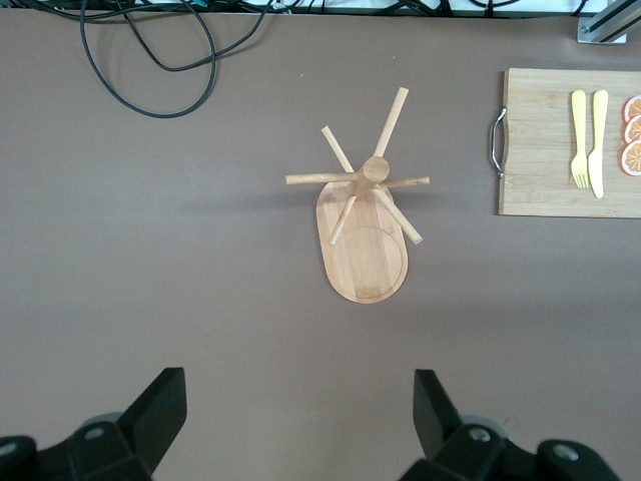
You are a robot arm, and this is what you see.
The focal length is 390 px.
**Question:** In this picture, how far from the camera is the rack (mm)? Return JSON.
**Answer:** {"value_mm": 644}

**Question:** How far apart, point to point, are point (238,188) and point (211,294) (mm)? Return JSON.
**Answer:** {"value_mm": 183}

**Question:** Which has the larger depth value, point (116,439) or point (250,298)? Return JSON.
**Answer:** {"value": "point (250,298)"}

